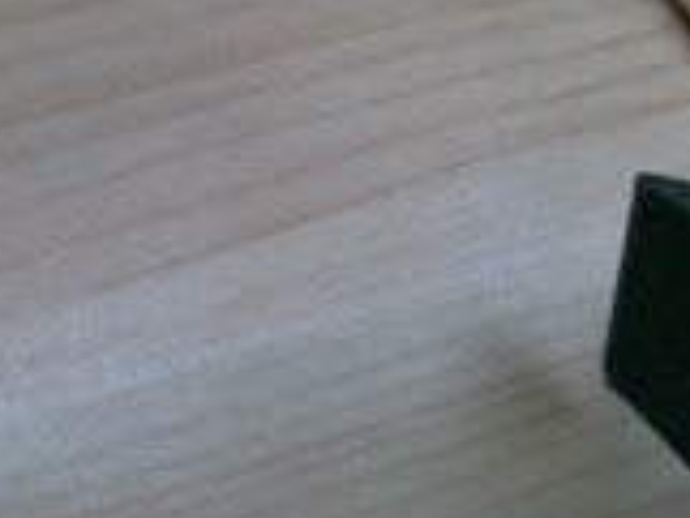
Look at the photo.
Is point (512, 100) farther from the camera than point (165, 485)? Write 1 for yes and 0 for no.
1

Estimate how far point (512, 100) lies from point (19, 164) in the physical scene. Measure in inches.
Just about 2.6 in.

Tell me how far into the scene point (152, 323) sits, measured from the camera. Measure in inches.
4.1 in.

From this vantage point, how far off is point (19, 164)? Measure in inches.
4.2 in, roughly.

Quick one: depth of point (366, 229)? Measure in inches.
4.6 in or so.

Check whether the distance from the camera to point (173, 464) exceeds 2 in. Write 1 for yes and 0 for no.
1

